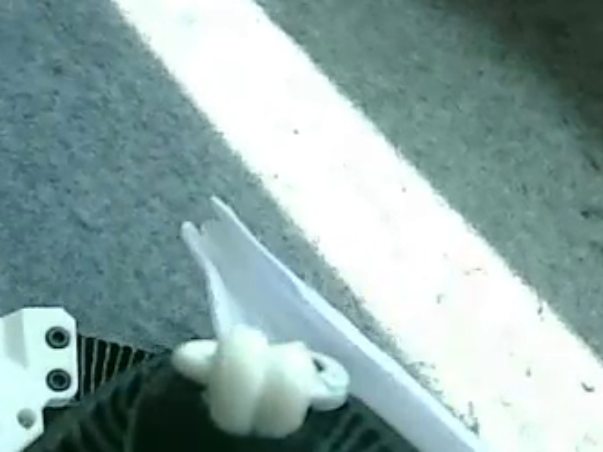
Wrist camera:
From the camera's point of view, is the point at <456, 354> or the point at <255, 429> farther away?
the point at <456, 354>
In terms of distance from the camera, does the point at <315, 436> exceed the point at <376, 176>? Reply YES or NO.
NO
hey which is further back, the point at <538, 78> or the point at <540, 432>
the point at <538, 78>
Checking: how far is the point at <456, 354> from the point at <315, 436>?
29.2 cm
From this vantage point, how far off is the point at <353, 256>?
39.9 cm
